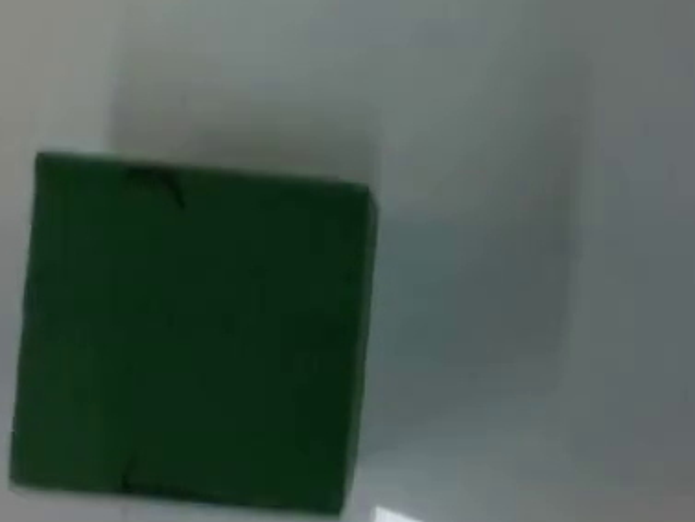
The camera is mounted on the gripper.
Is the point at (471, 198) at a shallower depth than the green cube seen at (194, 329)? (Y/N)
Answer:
N
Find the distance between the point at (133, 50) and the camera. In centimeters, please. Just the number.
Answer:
22.8
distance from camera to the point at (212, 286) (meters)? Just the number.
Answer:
0.170
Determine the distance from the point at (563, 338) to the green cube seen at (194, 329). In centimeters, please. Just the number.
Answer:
8.1
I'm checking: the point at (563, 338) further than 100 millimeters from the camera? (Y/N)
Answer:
Y
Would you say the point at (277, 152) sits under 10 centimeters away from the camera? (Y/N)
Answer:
N
